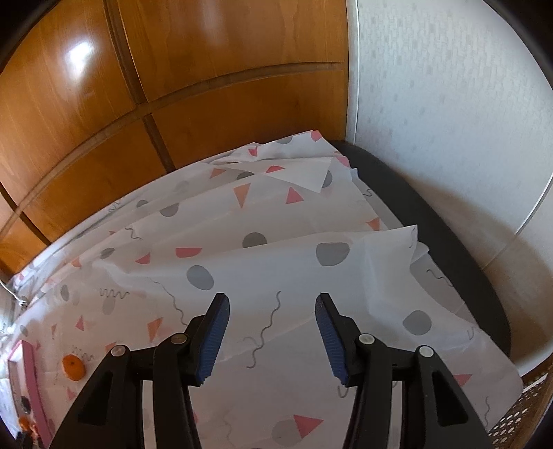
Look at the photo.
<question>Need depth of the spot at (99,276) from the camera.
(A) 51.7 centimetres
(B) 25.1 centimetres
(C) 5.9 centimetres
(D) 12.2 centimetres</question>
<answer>(B)</answer>
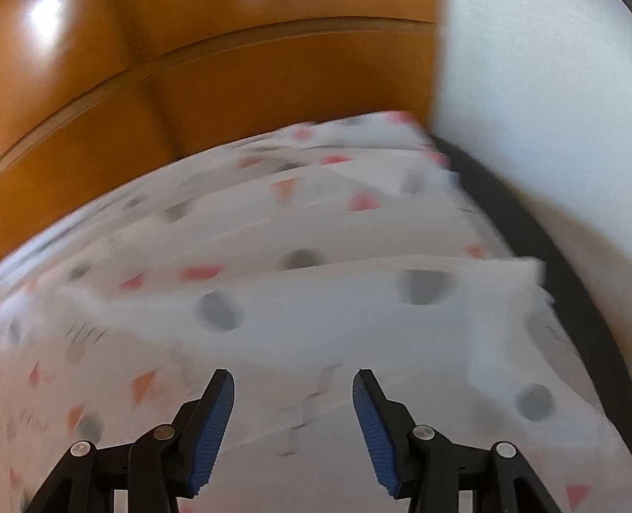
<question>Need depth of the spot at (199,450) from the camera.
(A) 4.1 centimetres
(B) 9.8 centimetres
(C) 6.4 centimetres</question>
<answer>(C)</answer>
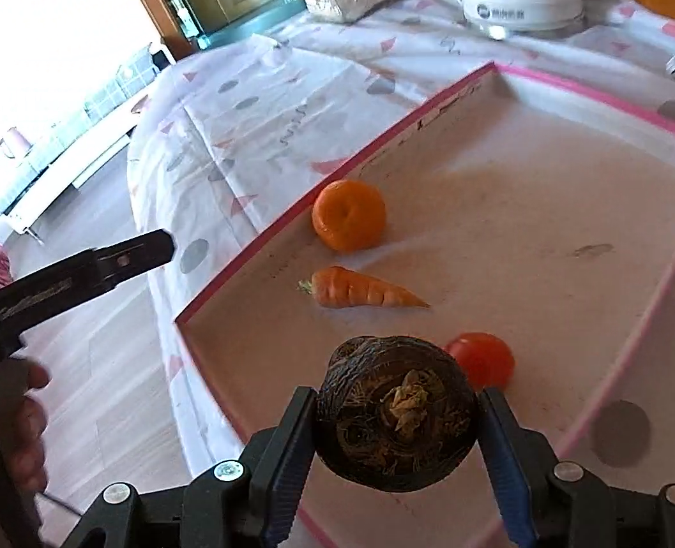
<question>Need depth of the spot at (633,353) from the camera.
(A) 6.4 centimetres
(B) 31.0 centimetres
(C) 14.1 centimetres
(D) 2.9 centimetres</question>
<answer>(C)</answer>
